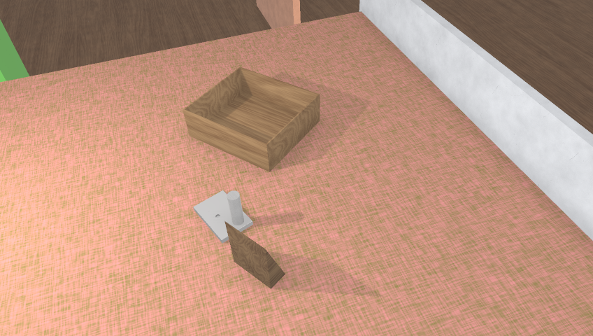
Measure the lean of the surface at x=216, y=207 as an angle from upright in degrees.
90

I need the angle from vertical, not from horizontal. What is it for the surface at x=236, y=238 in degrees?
0

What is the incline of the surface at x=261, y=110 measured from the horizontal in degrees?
0

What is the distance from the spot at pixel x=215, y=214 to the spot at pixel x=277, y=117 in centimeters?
27.1

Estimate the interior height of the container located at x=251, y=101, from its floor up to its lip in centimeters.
6.1

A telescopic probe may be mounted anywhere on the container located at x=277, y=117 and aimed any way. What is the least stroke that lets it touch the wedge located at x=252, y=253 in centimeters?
16.6

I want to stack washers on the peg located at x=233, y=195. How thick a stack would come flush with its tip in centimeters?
5.9

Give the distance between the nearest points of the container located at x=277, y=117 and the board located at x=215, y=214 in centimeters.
8.3

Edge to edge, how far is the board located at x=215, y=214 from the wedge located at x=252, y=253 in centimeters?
3.4

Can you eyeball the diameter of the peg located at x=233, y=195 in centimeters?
1.9

